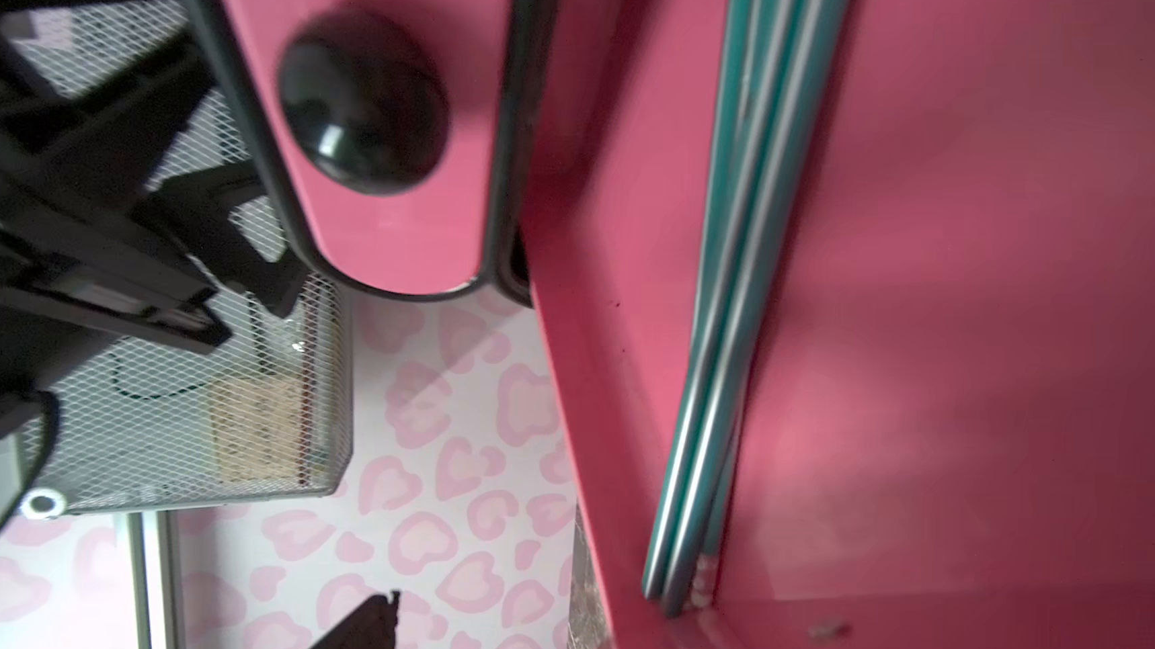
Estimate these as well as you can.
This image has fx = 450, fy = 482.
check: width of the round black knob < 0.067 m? yes
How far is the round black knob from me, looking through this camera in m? approximately 0.084 m
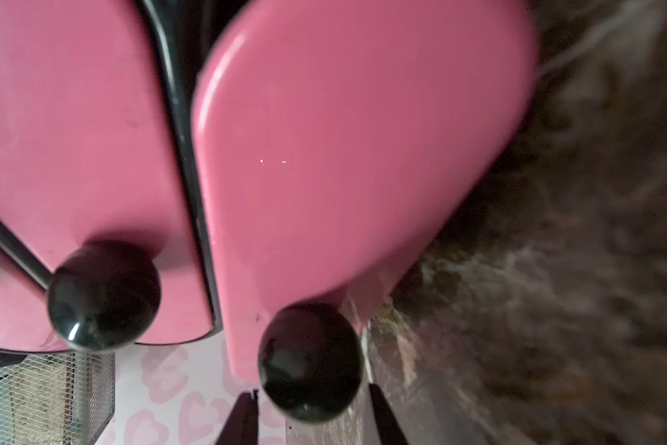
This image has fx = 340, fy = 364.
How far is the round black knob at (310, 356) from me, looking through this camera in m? approximately 0.086 m
